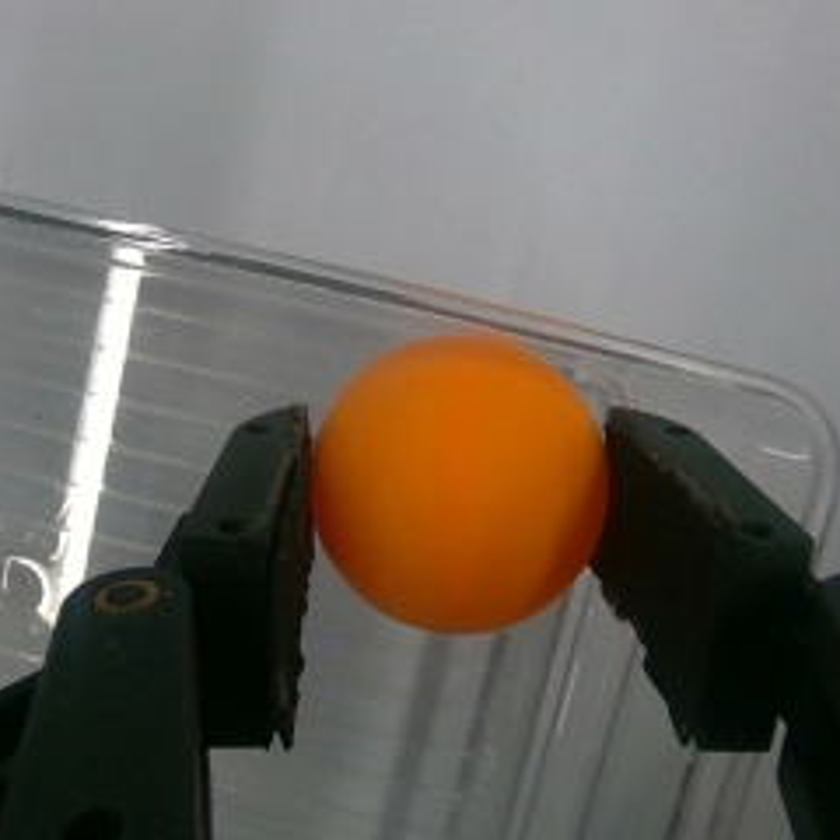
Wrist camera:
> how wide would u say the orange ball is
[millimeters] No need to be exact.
34 mm
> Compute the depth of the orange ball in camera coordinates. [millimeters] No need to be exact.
81 mm
